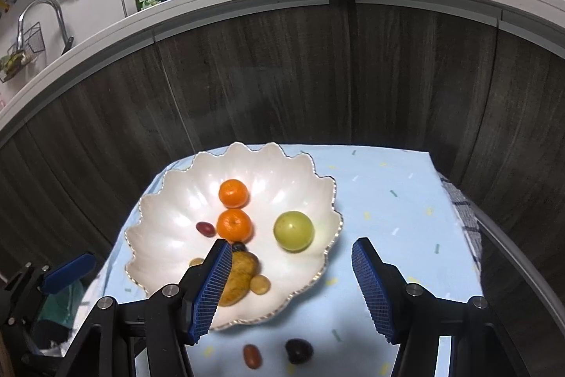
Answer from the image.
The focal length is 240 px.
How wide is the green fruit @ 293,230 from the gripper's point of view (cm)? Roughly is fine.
Somewhere near 5 cm.
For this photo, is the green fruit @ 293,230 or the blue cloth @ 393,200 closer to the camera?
The nearer one is the green fruit.
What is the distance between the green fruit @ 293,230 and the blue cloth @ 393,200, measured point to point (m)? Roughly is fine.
It's about 0.17 m.
